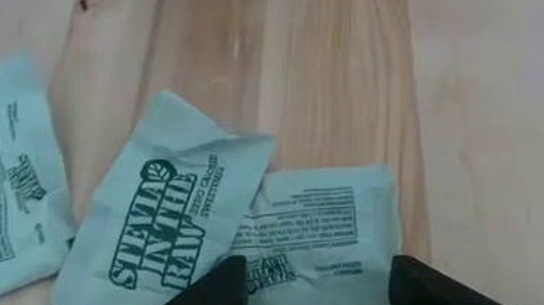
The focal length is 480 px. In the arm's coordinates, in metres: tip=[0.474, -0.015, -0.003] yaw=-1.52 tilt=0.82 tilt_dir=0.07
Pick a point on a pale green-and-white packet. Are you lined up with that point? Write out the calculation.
Pale green-and-white packet: pixel (317, 241)
Going straight down, the gripper lands at: (324, 281)
Error right in the picture ~ -0.002 m
Error up in the picture ~ 0.009 m
Picture right, in the arm's axes = (cos(yaw), sin(yaw)) = (cos(-1.52), sin(-1.52)) = (0.051, -0.999)
Picture up, in the arm's axes = (-sin(yaw), cos(yaw)) = (0.999, 0.051)
Move = error right * picture right + error up * picture up = -0.002 * (0.051, -0.999) + 0.009 * (0.999, 0.051) = (0.009, 0.002) m
New position = tip + move = (0.474, -0.015) + (0.009, 0.002) = (0.483, -0.013) m
Length of the move = sqrt(0.009**2 + 0.002**2) = 0.009 m
Lined up (within 0.02 m)? 0.009 < 0.02, so yes
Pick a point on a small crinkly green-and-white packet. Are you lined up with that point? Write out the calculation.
Small crinkly green-and-white packet: pixel (5, 207)
Going straight down, the gripper lands at: (324, 281)
Error right in the picture ~ -0.079 m
Error up in the picture ~ 0.018 m
Picture right, in the arm's axes = (cos(yaw), sin(yaw)) = (cos(-1.52), sin(-1.52)) = (0.051, -0.999)
Picture up, in the arm's axes = (-sin(yaw), cos(yaw)) = (0.999, 0.051)
Move = error right * picture right + error up * picture up = -0.079 * (0.051, -0.999) + 0.018 * (0.999, 0.051) = (0.014, 0.080) m
New position = tip + move = (0.474, -0.015) + (0.014, 0.080) = (0.488, 0.065) m
Length of the move = sqrt(0.014**2 + 0.080**2) = 0.081 m
Lined up (within 0.02 m)? 0.081 >= 0.02, so no
